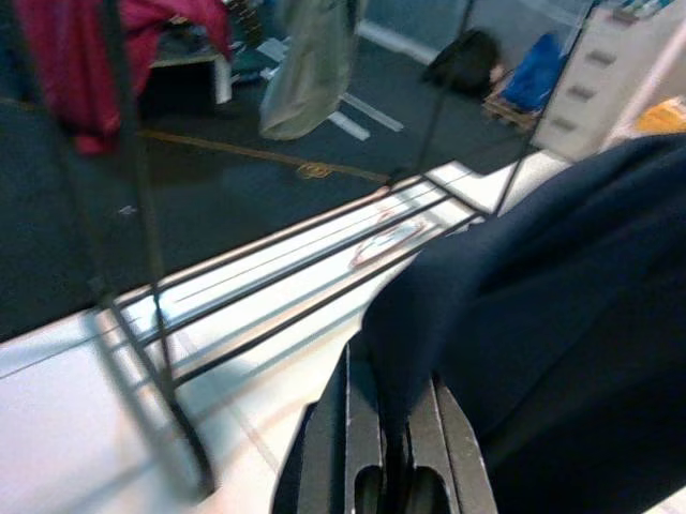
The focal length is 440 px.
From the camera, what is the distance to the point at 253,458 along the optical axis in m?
0.776

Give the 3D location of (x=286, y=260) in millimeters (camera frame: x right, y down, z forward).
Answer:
(-164, 6, 1133)

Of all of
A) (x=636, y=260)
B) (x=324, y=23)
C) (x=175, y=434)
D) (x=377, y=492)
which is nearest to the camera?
(x=377, y=492)

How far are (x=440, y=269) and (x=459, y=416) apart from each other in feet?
0.089

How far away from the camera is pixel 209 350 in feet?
2.986

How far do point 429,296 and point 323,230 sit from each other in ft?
3.868

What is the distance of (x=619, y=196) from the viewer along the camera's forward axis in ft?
0.313

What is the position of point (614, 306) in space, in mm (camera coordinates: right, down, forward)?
(60, 11, 98)

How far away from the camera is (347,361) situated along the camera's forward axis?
83mm

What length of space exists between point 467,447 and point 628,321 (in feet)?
0.181

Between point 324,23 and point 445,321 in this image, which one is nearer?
point 445,321

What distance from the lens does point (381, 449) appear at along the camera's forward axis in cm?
6.6

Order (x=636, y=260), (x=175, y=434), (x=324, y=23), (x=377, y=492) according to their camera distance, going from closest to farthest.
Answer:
(x=377, y=492), (x=636, y=260), (x=324, y=23), (x=175, y=434)

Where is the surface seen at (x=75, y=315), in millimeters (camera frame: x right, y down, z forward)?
(-583, 121, 915)

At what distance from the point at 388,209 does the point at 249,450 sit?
0.844 metres

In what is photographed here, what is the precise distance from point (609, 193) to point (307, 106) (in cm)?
54.4

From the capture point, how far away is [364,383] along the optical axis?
7.8 cm

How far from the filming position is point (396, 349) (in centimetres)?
8.0

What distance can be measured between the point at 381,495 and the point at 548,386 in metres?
0.054

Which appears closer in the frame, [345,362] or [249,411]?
[345,362]

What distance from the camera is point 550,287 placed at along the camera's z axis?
100 mm

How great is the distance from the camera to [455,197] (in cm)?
129.8

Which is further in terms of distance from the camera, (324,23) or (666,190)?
(324,23)
